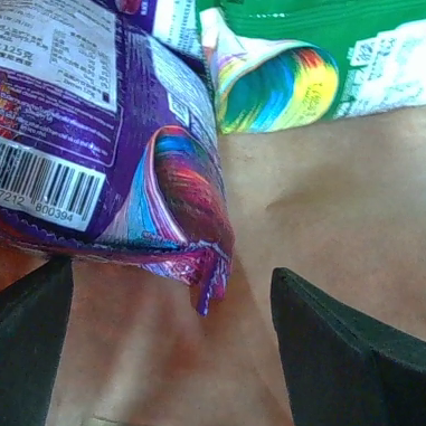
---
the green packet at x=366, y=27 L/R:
right
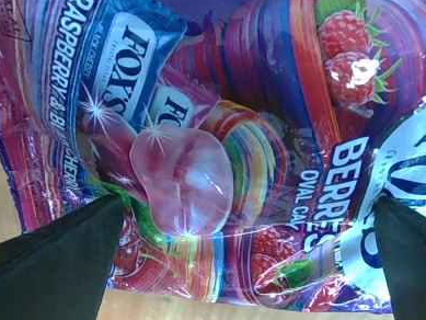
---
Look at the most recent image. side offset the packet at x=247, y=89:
0.2 cm to the right
